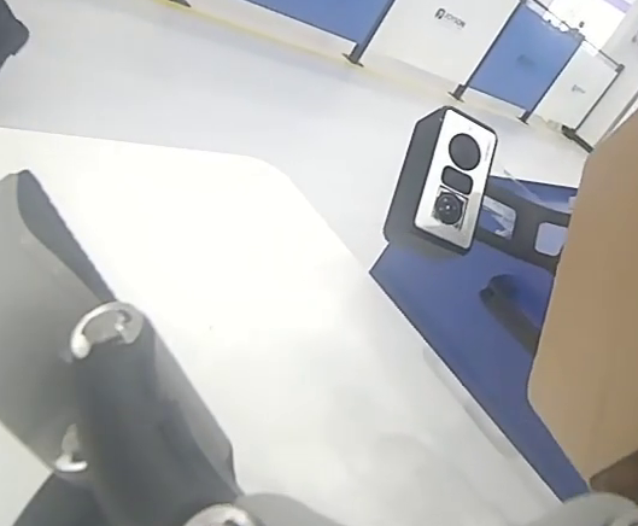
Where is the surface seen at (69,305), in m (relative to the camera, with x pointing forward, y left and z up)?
(0.091, 0.035, -0.006)

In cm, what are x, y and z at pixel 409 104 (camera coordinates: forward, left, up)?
(409.8, -64.4, 115.1)

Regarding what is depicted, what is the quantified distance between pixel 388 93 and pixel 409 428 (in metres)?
3.79

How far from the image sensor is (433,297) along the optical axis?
629mm

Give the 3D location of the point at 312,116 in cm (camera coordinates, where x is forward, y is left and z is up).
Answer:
(302.7, 3.8, 76.5)

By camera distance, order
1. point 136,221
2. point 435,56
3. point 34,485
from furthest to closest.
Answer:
point 435,56, point 136,221, point 34,485

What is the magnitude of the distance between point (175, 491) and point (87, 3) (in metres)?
3.10

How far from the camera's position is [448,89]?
4.87 metres

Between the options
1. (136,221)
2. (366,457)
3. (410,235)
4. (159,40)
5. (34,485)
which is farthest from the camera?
(159,40)

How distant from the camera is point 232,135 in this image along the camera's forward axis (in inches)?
95.57

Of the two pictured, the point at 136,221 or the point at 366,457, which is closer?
the point at 366,457

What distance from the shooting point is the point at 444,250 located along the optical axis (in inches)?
10.17

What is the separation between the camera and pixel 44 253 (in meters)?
0.09

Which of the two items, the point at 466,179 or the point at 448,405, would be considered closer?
the point at 466,179

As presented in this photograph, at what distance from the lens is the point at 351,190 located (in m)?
2.60

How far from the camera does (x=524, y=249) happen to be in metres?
0.29

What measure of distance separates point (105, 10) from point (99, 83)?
0.74m

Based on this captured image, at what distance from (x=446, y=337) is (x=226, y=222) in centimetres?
26.0

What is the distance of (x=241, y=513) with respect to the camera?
7.0 cm

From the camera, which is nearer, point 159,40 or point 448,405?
point 448,405

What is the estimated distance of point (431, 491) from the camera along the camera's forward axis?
1.569 ft

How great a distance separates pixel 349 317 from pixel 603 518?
53.9 cm

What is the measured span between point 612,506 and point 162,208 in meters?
0.56
